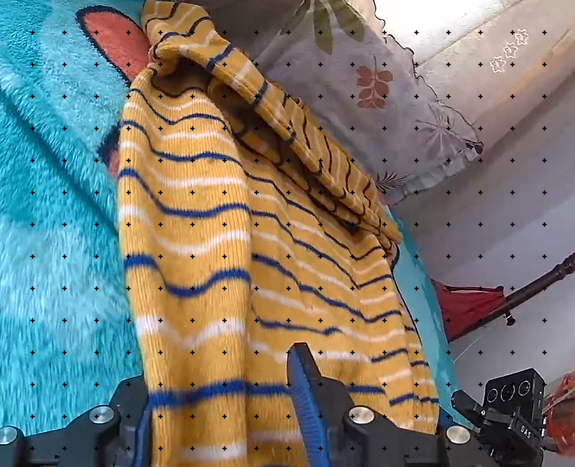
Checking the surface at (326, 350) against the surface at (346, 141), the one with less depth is the surface at (326, 350).
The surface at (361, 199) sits 37.4 cm from the camera.
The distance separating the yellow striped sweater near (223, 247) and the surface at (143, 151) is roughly 6.2 cm.
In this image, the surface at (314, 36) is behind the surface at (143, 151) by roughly 28.7 cm.
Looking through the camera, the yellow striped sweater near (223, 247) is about 13.3 cm away.
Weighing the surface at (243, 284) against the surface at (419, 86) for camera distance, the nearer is the surface at (243, 284).
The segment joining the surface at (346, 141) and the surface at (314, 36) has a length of 20.4 cm.
